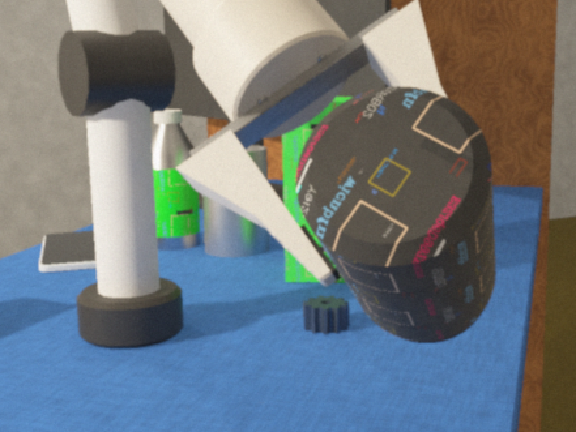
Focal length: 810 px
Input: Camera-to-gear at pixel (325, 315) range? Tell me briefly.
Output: Roughly 60.2 cm from the viewpoint.
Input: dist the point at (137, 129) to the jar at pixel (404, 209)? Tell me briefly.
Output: About 34.0 cm apart.
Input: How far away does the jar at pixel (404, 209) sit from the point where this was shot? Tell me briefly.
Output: The depth is 27.1 cm.
